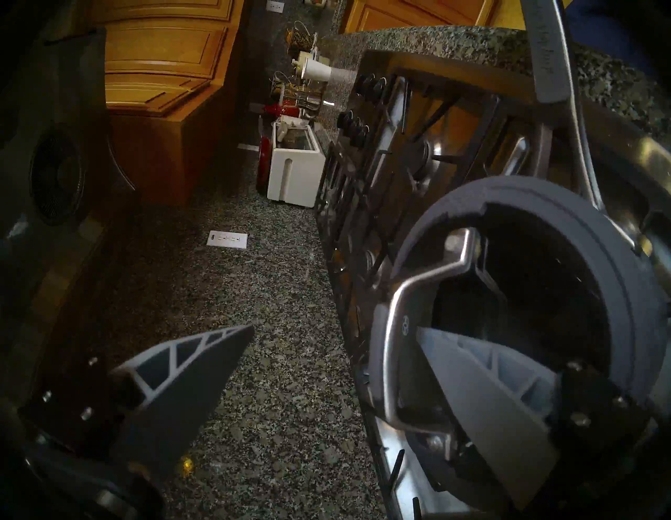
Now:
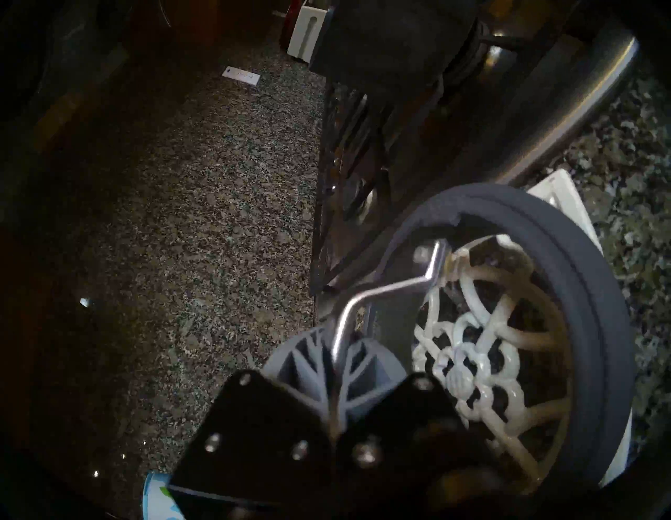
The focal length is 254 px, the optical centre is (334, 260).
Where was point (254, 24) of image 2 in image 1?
[224, 167]
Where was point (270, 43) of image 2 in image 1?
[246, 188]
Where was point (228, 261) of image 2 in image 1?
[281, 512]
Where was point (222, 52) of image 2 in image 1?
[199, 212]
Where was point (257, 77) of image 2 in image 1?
[245, 237]
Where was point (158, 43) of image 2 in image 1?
[125, 214]
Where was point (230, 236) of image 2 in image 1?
[273, 477]
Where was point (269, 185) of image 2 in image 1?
[295, 385]
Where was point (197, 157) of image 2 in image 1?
hidden
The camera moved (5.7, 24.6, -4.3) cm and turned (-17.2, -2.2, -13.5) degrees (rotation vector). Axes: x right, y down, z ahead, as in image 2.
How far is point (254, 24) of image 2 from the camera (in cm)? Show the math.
Match in image 1: (224, 167)
Lens distortion: too large to triangulate
Estimated depth ≈ 94.8 cm
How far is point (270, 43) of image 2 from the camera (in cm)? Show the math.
Match in image 1: (246, 188)
Lens distortion: too large to triangulate
Estimated depth ≈ 90.5 cm
